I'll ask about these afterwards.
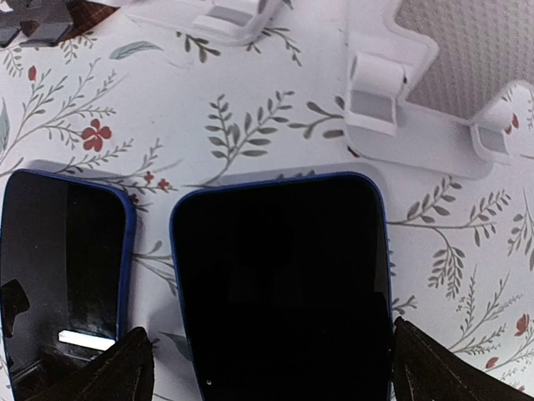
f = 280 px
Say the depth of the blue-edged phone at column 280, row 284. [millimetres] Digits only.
90
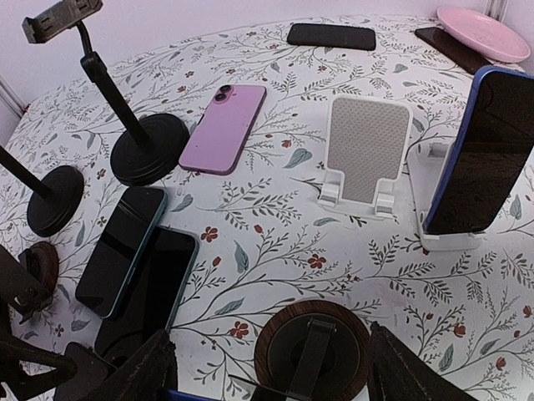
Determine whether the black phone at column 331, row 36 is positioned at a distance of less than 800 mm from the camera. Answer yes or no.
yes
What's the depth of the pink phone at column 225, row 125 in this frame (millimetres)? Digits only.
332
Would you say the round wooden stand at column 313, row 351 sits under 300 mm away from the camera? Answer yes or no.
yes
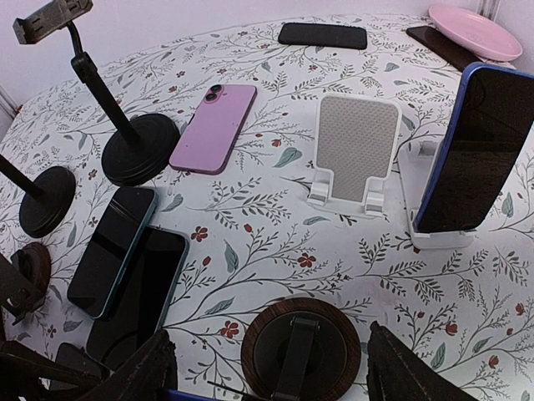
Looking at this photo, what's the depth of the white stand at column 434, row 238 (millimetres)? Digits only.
221
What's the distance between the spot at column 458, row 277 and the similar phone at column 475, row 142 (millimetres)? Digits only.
127
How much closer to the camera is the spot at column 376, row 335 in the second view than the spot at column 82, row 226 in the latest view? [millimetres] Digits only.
207
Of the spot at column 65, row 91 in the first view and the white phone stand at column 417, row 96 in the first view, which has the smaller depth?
white phone stand at column 417, row 96 in the first view
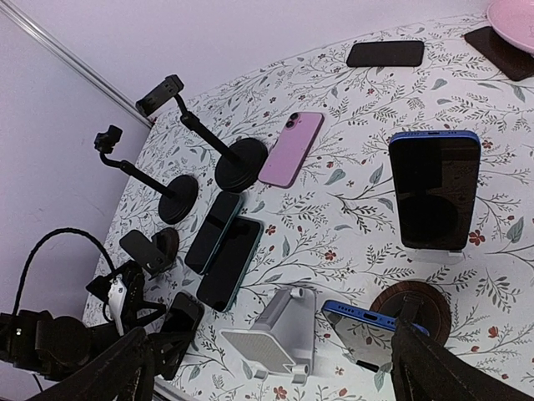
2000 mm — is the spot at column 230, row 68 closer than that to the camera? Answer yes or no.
yes
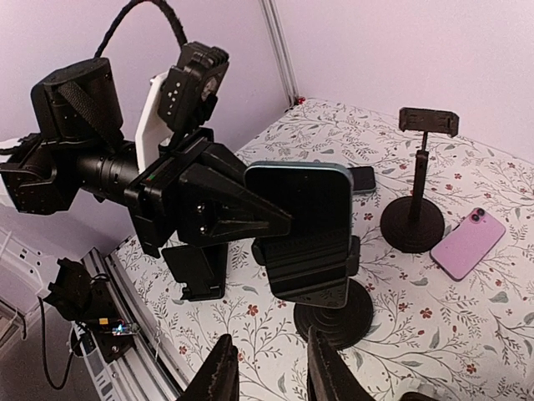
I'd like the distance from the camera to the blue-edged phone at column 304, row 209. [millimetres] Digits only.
186
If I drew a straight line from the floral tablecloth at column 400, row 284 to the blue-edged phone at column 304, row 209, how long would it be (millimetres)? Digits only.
277
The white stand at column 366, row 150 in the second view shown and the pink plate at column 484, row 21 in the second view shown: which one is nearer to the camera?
white stand
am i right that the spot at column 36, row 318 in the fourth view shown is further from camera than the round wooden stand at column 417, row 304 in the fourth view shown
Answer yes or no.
yes
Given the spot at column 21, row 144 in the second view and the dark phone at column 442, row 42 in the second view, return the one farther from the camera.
spot at column 21, row 144 in the second view
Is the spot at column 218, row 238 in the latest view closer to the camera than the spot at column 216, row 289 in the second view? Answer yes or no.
yes
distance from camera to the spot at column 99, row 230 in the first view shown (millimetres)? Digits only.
89
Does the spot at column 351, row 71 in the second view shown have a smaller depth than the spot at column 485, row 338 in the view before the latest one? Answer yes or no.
no
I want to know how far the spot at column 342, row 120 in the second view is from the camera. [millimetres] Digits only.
208
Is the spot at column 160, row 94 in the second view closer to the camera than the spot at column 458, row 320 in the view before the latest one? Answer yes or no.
no
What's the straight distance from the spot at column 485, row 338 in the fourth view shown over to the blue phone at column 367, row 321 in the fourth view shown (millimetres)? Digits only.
184
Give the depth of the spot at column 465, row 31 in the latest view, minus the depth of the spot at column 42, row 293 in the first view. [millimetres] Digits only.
304
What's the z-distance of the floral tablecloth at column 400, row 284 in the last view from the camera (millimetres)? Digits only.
371
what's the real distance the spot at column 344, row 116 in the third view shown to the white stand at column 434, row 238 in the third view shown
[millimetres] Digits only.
133
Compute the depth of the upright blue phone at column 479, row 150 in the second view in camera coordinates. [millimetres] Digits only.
149
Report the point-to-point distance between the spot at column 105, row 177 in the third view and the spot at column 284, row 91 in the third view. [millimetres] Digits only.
259
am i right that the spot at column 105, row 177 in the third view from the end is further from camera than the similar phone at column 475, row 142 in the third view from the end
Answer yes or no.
yes
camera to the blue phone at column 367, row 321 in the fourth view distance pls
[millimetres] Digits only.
145
